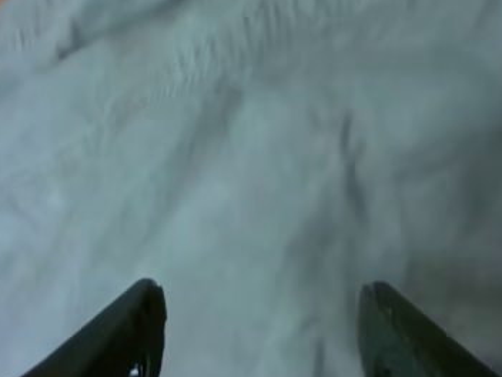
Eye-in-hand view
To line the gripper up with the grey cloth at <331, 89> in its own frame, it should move 2.4 cm right and 2.1 cm up.
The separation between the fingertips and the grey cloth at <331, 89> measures 8.2 cm.
